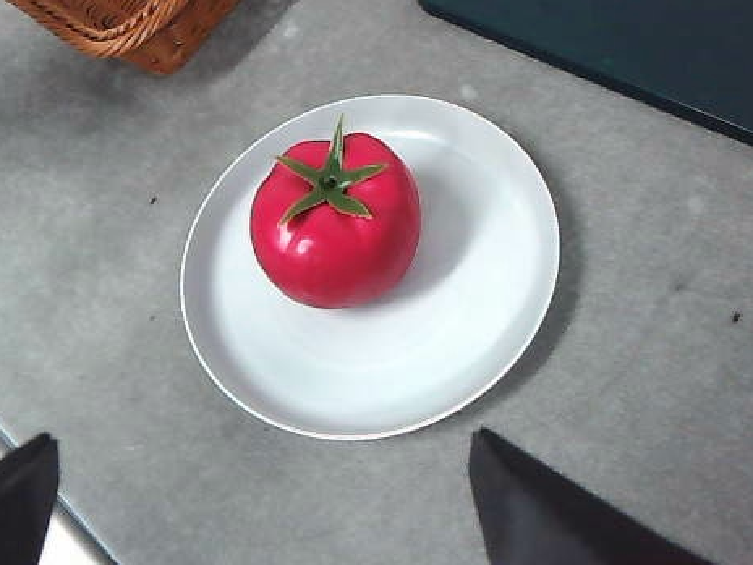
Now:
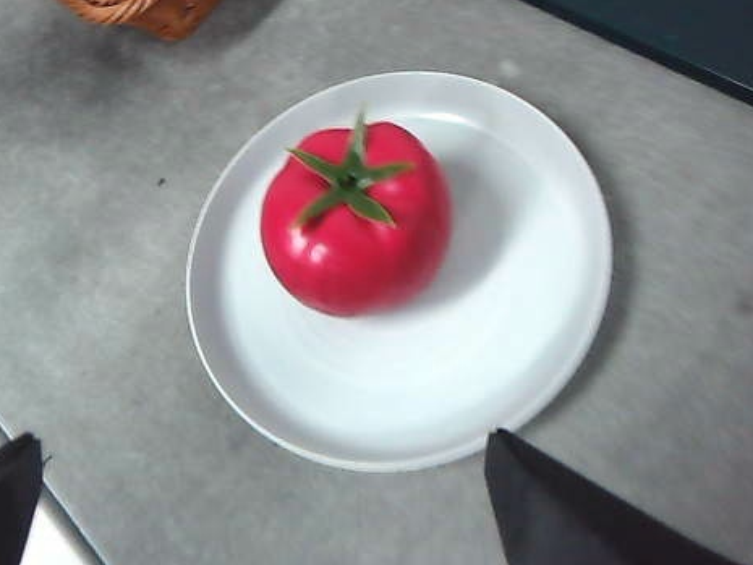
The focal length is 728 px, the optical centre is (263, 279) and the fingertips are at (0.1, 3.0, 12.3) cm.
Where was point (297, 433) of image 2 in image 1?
[285, 413]
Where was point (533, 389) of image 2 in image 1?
[498, 365]
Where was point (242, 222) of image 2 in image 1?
[230, 232]
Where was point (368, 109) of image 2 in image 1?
[343, 128]
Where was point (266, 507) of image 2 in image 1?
[258, 486]
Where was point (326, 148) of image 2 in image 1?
[309, 155]
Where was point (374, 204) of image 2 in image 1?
[353, 201]
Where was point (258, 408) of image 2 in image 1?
[249, 395]
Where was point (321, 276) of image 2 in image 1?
[306, 267]
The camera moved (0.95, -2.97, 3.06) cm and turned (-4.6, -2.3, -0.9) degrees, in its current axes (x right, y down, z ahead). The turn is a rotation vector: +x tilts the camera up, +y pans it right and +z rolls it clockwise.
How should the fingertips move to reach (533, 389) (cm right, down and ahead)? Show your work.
In image 1: (498, 365)
Lens distortion: small
With the camera's turn undone = (498, 365) rotated by (4.6, 2.3, 0.9) degrees = (528, 311)
Shift in y = 311 - 389 = -78 px
Pixels from centre = 311 - 279 = 32 px
Depth = (focal length * move down - pixels from centre * move ahead) / shift = (728 * (-2.97) - 32 * 3.06) / (-78) = (-2162.16 - 97.92) / (-78) = -2260.08 / (-78) = 29.0 cm
Right of the camera = (x - centre x) * depth / focal length = (533 - 263) * 29.0 / 728 = 10.8 cm
Down from the camera = (y - centre y) * depth / focal length = (389 - 279) * 29.0 / 728 = 4.4 cm
From the fingertips = (right, down, depth) - fingertips = (10.8, 4.4, 29.0) - (0.1, 3.0, 12.3) = (10.7, 1.4, 16.7) cm
Between the fingers? no
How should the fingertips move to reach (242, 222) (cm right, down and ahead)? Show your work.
In image 1: (230, 232)
Lens distortion: small
With the camera's turn undone = (230, 232) rotated by (4.6, 2.3, 0.9) degrees = (260, 173)
Shift in y = 173 - 222 = -49 px
Pixels from centre = 173 - 279 = -106 px
Depth = (focal length * move down - pixels from centre * move ahead) / shift = (728 * (-2.97) - (-106) * 3.06) / (-49) = (-2162.16 - (-324.36)) / (-49) = -1837.8 / (-49) = 37.5 cm
Right of the camera = (x - centre x) * depth / focal length = (242 - 263) * 37.5 / 728 = -1.1 cm
Down from the camera = (y - centre y) * depth / focal length = (222 - 279) * 37.5 / 728 = -2.9 cm
From the fingertips = (right, down, depth) - fingertips = (-1.1, -2.9, 37.5) - (0.1, 3.0, 12.3) = (-1.2, -5.9, 25.2) cm
Between the fingers? no
